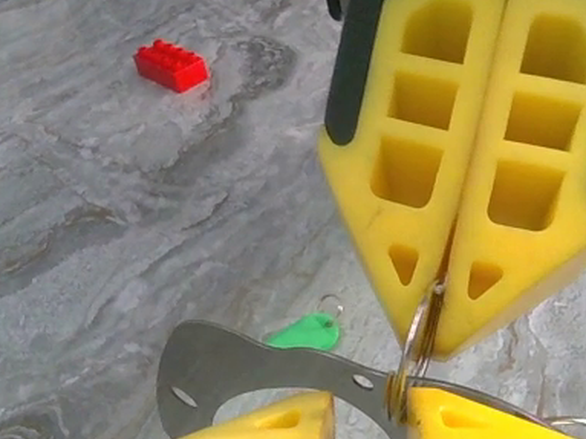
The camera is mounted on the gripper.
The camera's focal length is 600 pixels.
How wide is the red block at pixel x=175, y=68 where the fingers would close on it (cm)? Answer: Around 3.5 cm.
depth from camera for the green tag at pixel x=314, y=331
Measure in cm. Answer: Around 29.9 cm.
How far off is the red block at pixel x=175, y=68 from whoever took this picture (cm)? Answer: Around 49.8 cm.
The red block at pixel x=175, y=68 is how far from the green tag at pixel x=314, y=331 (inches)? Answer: Around 11.6 in.
